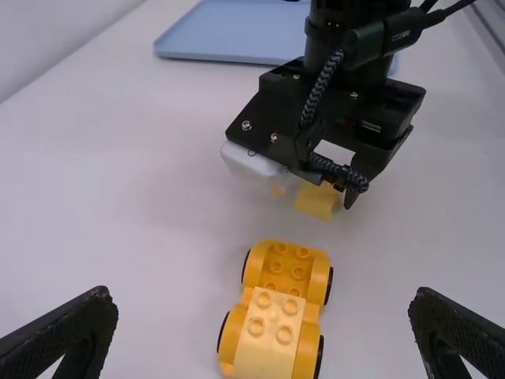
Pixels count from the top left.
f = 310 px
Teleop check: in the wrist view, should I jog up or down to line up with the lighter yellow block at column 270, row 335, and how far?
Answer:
7.3 cm down
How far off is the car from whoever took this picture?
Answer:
about 21.4 cm
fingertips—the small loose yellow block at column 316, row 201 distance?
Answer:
about 17.5 cm
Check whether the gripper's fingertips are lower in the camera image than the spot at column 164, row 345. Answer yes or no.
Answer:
no
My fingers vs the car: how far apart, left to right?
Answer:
2.5 cm to the right
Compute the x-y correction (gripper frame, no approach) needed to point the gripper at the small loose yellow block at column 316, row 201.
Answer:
4.7 cm to the right / 4.9 cm down
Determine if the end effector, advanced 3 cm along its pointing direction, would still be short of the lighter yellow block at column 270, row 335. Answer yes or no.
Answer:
yes
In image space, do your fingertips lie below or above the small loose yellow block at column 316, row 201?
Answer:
below
